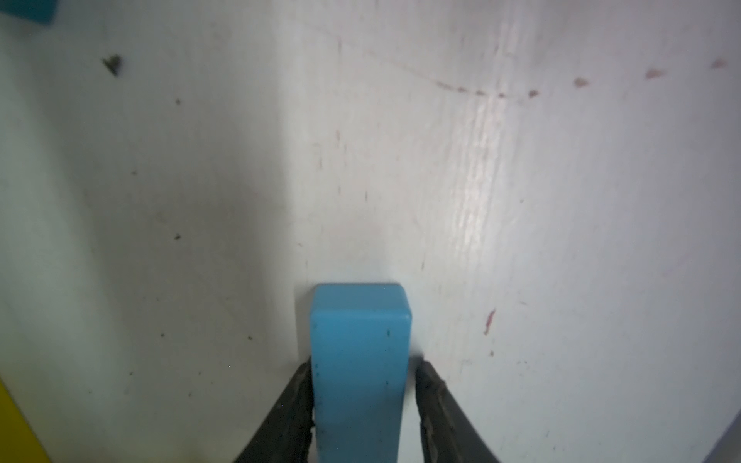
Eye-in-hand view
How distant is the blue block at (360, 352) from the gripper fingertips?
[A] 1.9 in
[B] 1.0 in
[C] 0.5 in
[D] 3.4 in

B

